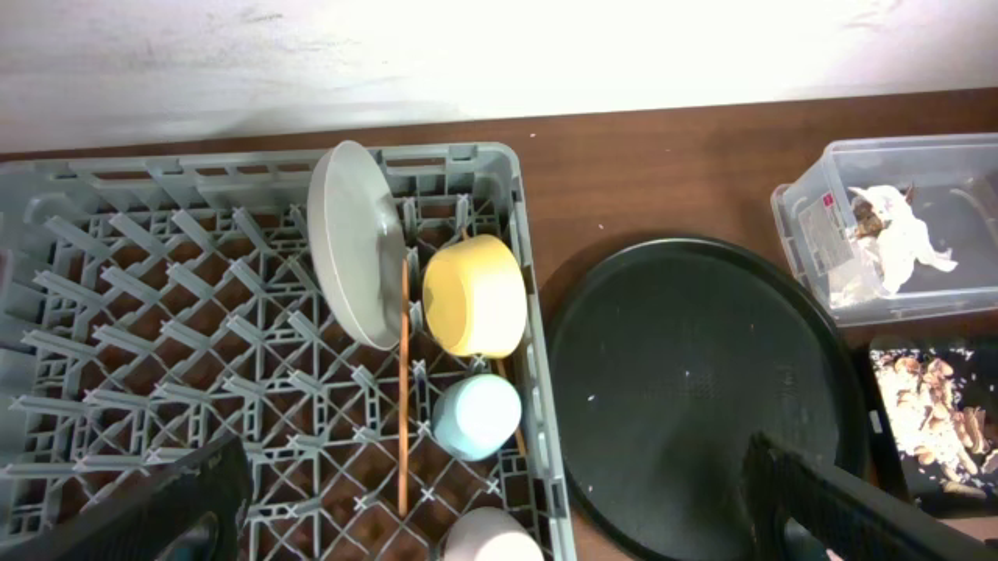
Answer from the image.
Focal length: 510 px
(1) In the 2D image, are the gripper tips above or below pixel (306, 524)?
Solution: Above.
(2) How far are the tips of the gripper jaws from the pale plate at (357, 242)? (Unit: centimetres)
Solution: Approximately 41 centimeters.
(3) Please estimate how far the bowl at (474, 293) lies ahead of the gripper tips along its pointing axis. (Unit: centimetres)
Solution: Approximately 31 centimeters.
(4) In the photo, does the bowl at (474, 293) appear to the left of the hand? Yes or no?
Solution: Yes.
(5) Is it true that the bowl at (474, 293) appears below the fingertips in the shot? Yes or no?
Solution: No.
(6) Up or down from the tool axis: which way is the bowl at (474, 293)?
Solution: Down.
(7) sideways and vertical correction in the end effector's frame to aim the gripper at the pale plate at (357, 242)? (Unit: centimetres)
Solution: Left 14 centimeters, down 11 centimeters.
